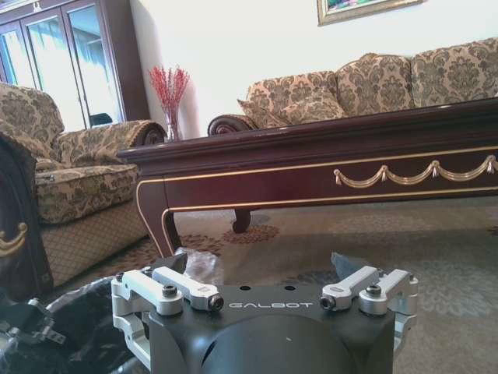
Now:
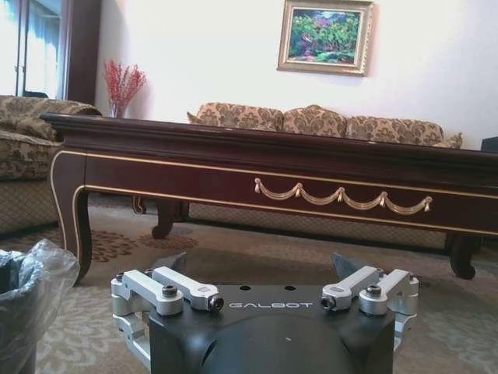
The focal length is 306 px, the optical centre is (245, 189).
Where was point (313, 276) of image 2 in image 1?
[409, 248]
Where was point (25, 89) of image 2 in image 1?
[90, 115]
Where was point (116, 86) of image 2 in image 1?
[164, 90]
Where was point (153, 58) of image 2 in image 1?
[191, 52]
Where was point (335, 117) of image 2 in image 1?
[396, 60]
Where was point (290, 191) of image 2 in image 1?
[375, 176]
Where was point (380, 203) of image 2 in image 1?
[487, 169]
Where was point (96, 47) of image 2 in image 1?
[137, 57]
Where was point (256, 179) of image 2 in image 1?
[335, 171]
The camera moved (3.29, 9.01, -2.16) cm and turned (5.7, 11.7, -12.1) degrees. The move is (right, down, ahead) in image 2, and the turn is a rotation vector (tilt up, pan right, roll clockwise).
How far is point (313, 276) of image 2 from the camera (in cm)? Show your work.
In image 1: (409, 248)
Lens distortion: small
Without the rotation = (409, 248) rotated by (-5.7, -11.7, 12.1) degrees = (322, 300)
Shift in y = 300 − 276 = 24 px
Pixels from centre = 300 − 189 = 111 px
Depth = (focal length × move down − pixels from centre × move ahead) / shift = (306 × 9.01 − 111 × (-2.16)) / 24 = (2757.06 − (-239.76)) / 24 = 2996.82 / 24 = 124.9 cm
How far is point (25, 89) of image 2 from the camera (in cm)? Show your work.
In image 1: (90, 115)
Lens distortion: small
Without the rotation = (90, 115) rotated by (-5.7, -11.7, 12.1) degrees = (26, 98)
Shift in y = 98 − 89 = 9 px, too small to triangulate
Depth by eye ≈ 276.2 cm
